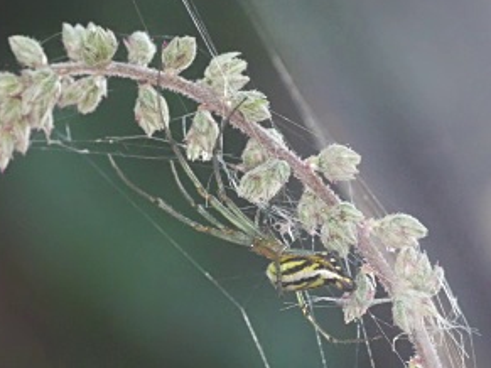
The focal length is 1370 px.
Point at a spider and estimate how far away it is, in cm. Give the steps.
Location: (250, 235)
Edge pixels: (108, 157), (372, 340)
Size in pixels = sqrt((372 - 108)^2 + (340 - 157)^2) = 321 px
Physical size ≈ 1.8 cm
Depth = focal length * physical size / size in pixels = 1370 * 1.8 / 321 = 7.7 cm
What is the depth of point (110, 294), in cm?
10.5
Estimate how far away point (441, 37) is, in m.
0.100
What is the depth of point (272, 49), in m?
0.104
